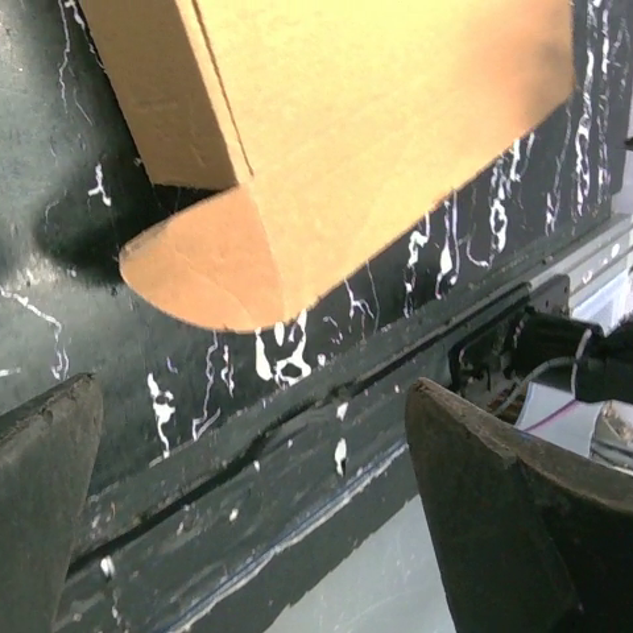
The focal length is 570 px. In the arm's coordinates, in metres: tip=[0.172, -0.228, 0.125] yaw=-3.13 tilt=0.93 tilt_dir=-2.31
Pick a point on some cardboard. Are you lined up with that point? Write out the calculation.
Cardboard: pixel (330, 108)
Going straight down, the gripper lands at: (67, 314)
Gap right in the picture ≈ 0.080 m
Gap up in the picture ≈ 0.079 m
Picture right, in the arm's axes = (cos(yaw), sin(yaw)) = (cos(-3.13), sin(-3.13)) = (-1.000, -0.012)
Picture up, in the arm's axes = (-sin(yaw), cos(yaw)) = (0.012, -1.000)
Move = gap right * picture right + gap up * picture up = 0.080 * (-1.000, -0.012) + 0.079 * (0.012, -1.000) = (-0.079, -0.080) m
Goal = tip + move = (0.172, -0.228) + (-0.079, -0.080) = (0.093, -0.308) m
Distance to move = sqrt((-0.079)^2 + (-0.080)^2) = 0.112 m
Lined up (within 0.02 m)? 0.112 >= 0.02, so no
